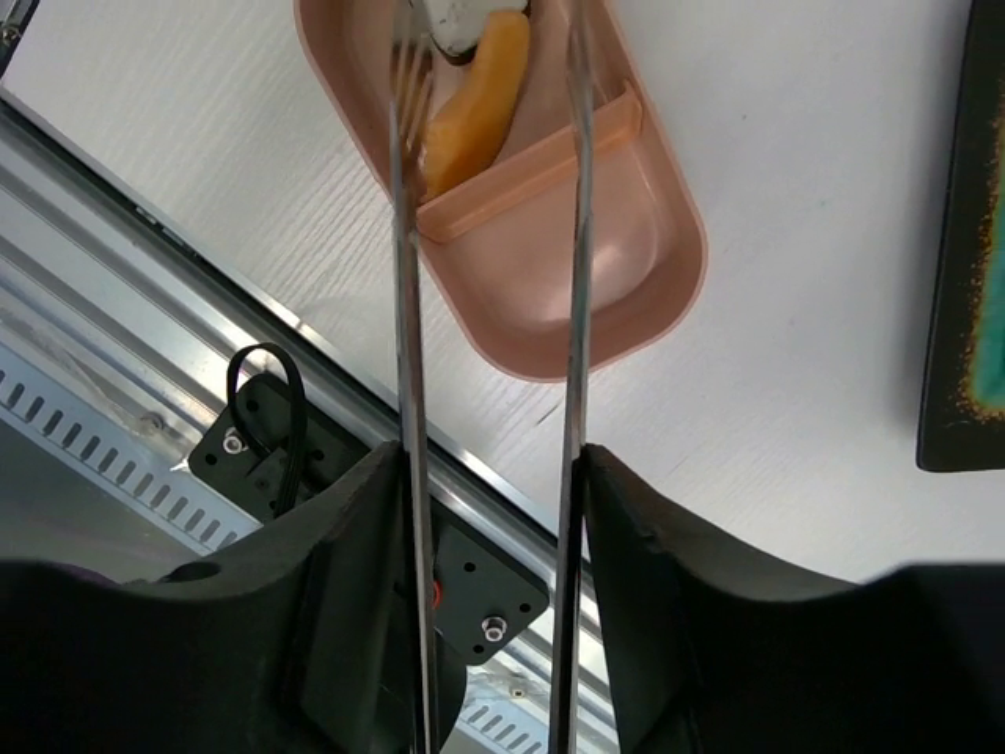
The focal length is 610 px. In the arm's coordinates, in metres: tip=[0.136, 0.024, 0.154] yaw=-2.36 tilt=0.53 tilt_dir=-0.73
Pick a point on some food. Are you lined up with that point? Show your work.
Food: pixel (465, 134)
Spot straight below the gripper: (511, 322)
Gap right in the picture ≈ -0.020 m
Gap up in the picture ≈ 0.081 m
Picture right, in the arm's axes = (cos(yaw), sin(yaw)) = (cos(-2.36), sin(-2.36)) = (-0.710, -0.704)
Picture up, in the arm's axes = (-sin(yaw), cos(yaw)) = (0.704, -0.710)
Move = gap right · picture right + gap up · picture up = -0.020 · (-0.710, -0.704) + 0.081 · (0.704, -0.710) = (0.071, -0.043) m
New position = tip + move = (0.136, 0.024) + (0.071, -0.043) = (0.207, -0.019) m
Distance to move = √(0.071² + (-0.043)²) = 0.083 m
Lined up (within 0.02 m)? 0.083 ≥ 0.02, so no
